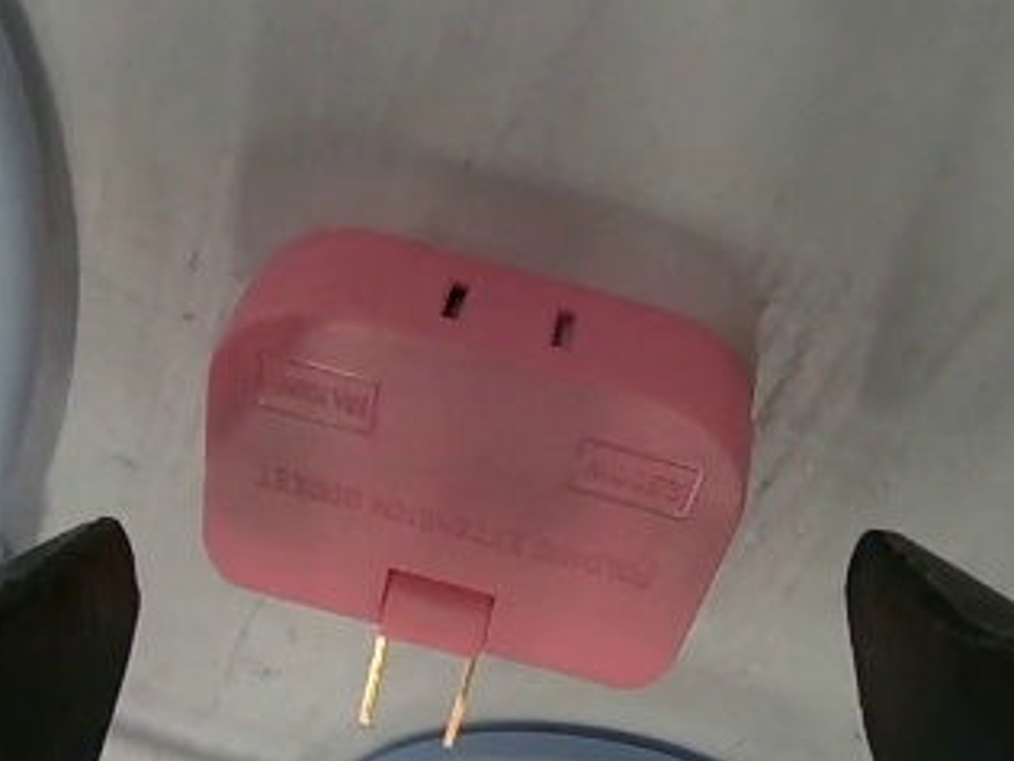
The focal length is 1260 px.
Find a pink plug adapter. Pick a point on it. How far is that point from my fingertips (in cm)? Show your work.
Where the fingertips would meet: at (489, 563), depth ≈ 14.9 cm
Pink plug adapter: at (473, 454), depth ≈ 14.7 cm
Ahead = object depth − fingertip depth = 14.7 − 14.9 = -0.2 cm
Right of the fingertips ≈ -0.2 cm
Down from the fingertips ≈ -1.3 cm
Distance = √(ahead² + right² + down²) = √((-0.2)² + (-0.2)² + (-1.3)²) = 1.3 cm
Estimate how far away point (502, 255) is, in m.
0.149
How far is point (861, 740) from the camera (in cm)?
19.8
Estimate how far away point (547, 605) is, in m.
0.163
